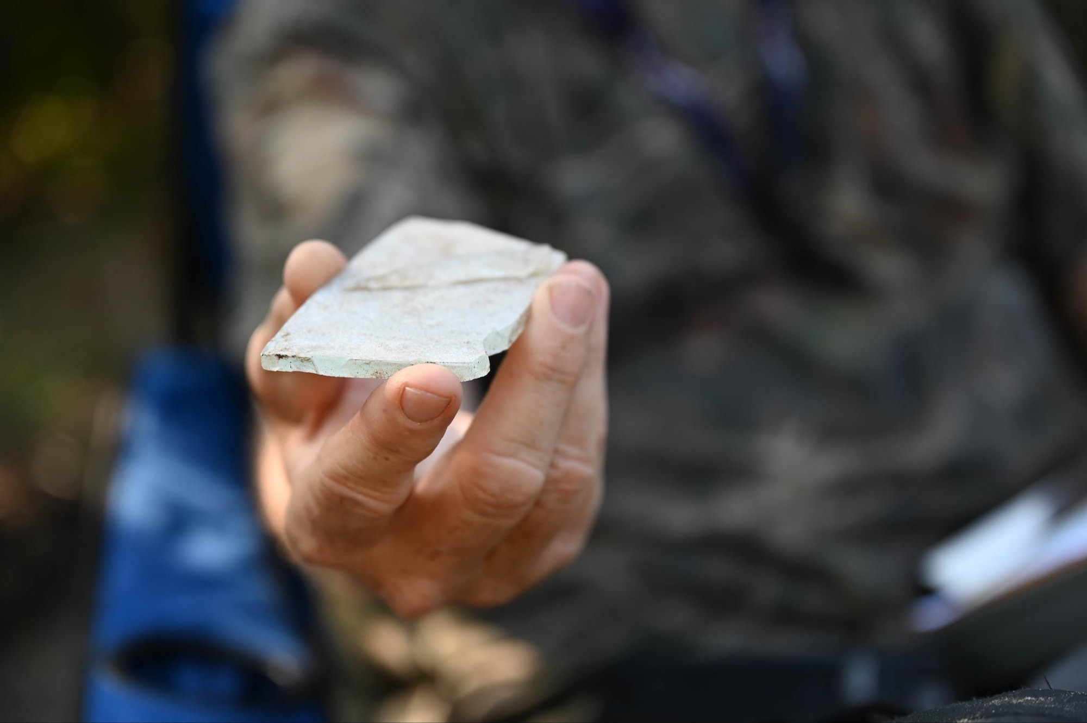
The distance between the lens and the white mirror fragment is 28.5 centimeters.
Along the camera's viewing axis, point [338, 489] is 27.0 centimeters out.
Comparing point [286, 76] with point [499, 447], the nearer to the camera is point [499, 447].
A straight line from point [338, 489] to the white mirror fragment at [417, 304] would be 4.4 centimeters long.
